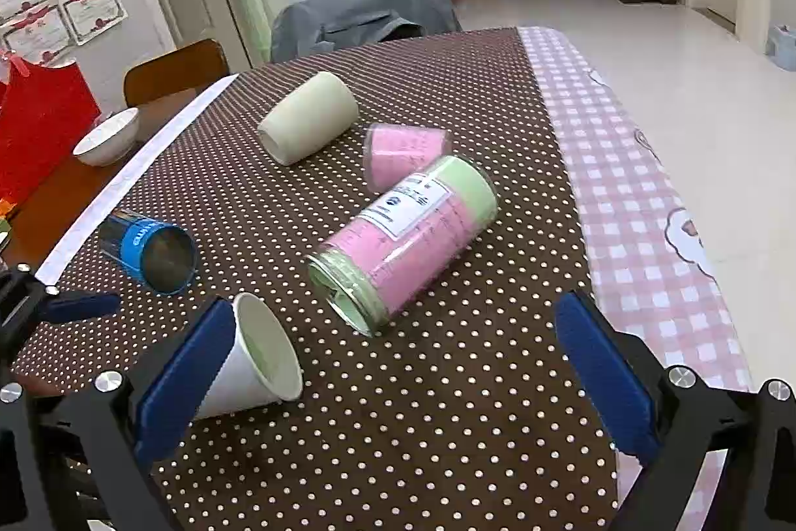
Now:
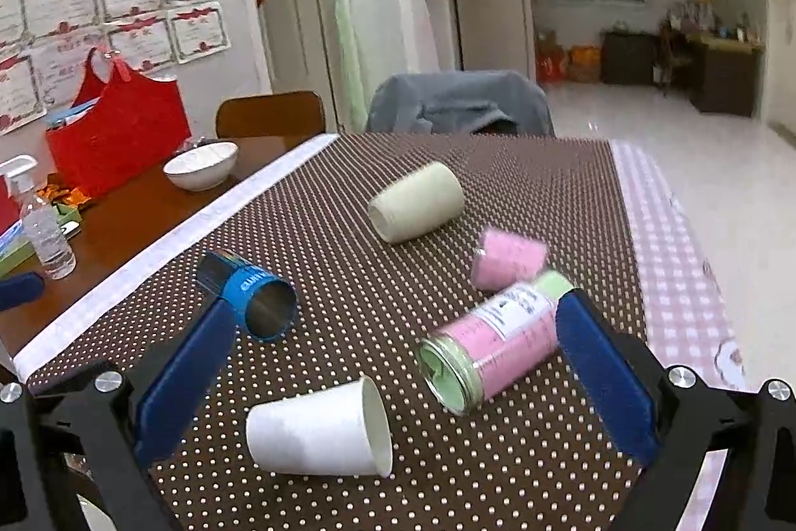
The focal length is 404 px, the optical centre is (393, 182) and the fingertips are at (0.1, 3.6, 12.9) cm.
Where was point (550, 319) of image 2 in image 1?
[451, 210]
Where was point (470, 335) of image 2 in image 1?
[354, 241]
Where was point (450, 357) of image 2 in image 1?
[335, 270]
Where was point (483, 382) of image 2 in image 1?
[381, 294]
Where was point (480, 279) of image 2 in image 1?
[376, 181]
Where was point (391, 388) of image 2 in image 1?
[296, 318]
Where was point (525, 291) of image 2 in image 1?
[416, 182]
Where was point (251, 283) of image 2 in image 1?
[142, 236]
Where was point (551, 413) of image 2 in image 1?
[477, 320]
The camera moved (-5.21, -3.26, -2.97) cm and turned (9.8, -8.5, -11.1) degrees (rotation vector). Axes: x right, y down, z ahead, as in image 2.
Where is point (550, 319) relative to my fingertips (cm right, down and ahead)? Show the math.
In image 1: (451, 210)
Lens distortion: too large to triangulate
Depth by eye ~ 27.7 cm
Right of the camera ~ 11.9 cm
Down from the camera ~ 10.3 cm
From the fingertips = (right, down, depth) - fingertips = (11.9, 10.3, 27.7) - (0.1, 3.6, 12.9) = (11.8, 6.7, 14.8) cm
Would closing now pinch that exact spot? no
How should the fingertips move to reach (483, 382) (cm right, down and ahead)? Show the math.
In image 1: (381, 294)
Lens distortion: too large to triangulate
Depth by eye ~ 24.7 cm
Right of the camera ~ 6.1 cm
Down from the camera ~ 13.7 cm
From the fingertips = (right, down, depth) - fingertips = (6.1, 13.7, 24.7) - (0.1, 3.6, 12.9) = (6.0, 10.1, 11.8) cm
Would closing now pinch that exact spot? no
